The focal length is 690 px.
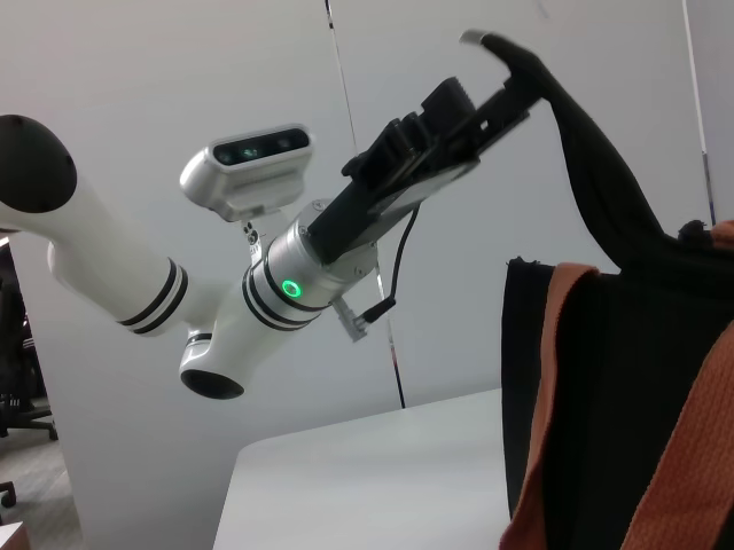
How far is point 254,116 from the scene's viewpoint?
0.758 metres

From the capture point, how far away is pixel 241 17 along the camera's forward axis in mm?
745

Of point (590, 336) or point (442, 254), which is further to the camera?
point (442, 254)

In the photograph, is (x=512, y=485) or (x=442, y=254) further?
(x=442, y=254)

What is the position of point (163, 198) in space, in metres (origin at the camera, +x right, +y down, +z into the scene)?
(-0.230, -0.085, 0.758)

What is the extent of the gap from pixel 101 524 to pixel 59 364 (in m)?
0.187

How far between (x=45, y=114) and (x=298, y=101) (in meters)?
0.264

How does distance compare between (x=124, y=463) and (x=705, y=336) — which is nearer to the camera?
(x=705, y=336)

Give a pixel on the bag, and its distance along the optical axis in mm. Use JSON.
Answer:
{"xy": [619, 379], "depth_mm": 291}

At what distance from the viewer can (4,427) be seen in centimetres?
321.0

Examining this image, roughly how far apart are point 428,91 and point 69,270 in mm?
462

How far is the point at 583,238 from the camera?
0.820m

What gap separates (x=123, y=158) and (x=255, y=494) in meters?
0.379

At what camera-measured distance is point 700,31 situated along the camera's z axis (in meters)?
0.786

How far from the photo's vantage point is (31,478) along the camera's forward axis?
2.789 meters

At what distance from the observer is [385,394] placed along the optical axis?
81.4 cm

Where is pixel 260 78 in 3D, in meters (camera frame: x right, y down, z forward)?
(-0.123, -0.215, 0.755)

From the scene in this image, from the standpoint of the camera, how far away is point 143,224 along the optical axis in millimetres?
759
